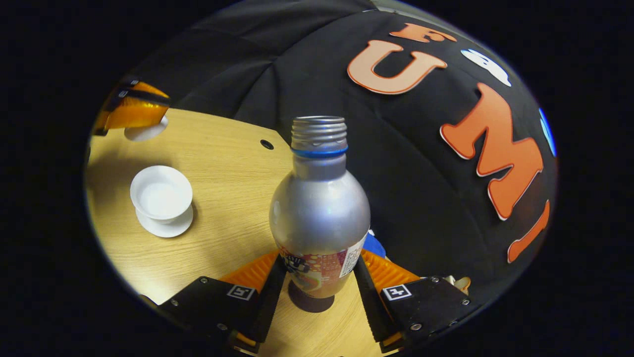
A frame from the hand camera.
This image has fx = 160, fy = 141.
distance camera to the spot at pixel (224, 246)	17.9 centimeters
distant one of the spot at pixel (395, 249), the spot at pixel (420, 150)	The spot at pixel (395, 249)
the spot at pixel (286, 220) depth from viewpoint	7.9 centimeters
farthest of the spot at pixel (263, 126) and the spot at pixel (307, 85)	The spot at pixel (263, 126)
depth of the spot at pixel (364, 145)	44.6 centimeters
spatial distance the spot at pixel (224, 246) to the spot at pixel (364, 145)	44.0 centimeters
